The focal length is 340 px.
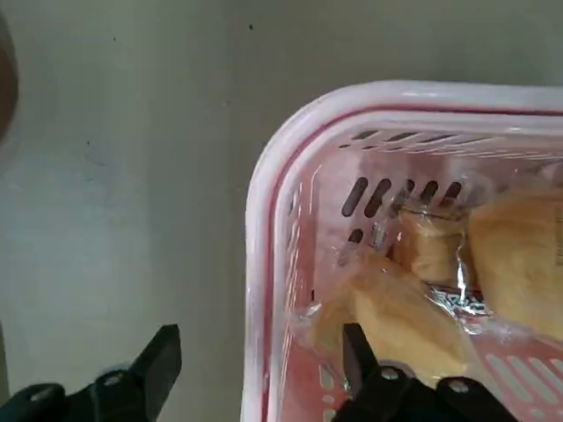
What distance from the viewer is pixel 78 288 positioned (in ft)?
0.955

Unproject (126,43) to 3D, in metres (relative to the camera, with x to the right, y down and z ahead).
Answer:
(-0.117, -0.127, 0.254)

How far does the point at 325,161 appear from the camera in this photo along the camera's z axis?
26.4cm

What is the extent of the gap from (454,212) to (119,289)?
0.271 meters

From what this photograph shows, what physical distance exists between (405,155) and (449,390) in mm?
199

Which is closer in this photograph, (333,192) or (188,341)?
(333,192)

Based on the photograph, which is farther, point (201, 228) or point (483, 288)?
point (201, 228)

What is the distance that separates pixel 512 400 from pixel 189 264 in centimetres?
25.5

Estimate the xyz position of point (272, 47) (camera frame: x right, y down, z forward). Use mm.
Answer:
(-8, -122, 250)

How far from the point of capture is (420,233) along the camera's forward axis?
0.227 m

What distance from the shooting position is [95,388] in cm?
9.8

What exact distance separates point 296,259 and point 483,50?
8.22 inches

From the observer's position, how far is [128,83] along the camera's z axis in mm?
259

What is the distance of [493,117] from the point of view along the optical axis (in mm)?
114

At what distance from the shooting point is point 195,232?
0.913 ft

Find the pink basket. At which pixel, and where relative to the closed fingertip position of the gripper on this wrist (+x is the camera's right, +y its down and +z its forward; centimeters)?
(265, 256), offset (0.2, -3.9, -3.5)

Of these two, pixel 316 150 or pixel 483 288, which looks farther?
pixel 483 288

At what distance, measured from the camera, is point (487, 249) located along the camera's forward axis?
20.2cm
